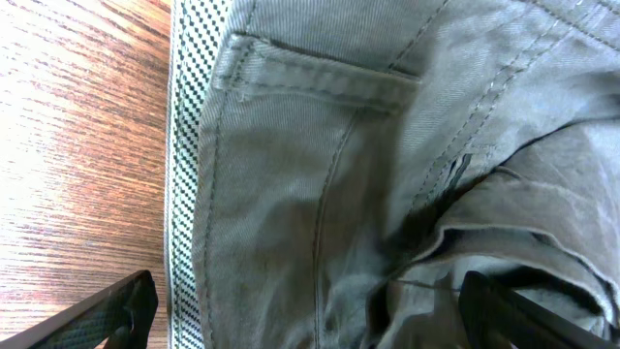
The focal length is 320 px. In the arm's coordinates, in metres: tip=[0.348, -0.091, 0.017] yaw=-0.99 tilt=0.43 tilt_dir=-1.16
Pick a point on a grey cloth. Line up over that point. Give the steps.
Grey cloth: at (380, 97)
Where the gripper would land: (281, 238)
Offset right in the picture ≈ 0.036 m
Offset up in the picture ≈ 0.047 m
Picture right, in the arm's axes = (cos(yaw), sin(yaw)) = (cos(-0.99), sin(-0.99)) = (0.549, -0.836)
Picture up, in the arm's axes = (-sin(yaw), cos(yaw)) = (0.836, 0.549)
Move = offset right × picture right + offset up × picture up = 0.036 × (0.549, -0.836) + 0.047 × (0.836, 0.549) = (0.059, -0.004) m
Target = tip + move = (0.348, -0.091) + (0.059, -0.004) = (0.407, -0.095) m
Distance to move = √(0.059² + (-0.004)²) = 0.059 m
Lined up already (within 0.02 m)? 0.059 ≥ 0.02, so no
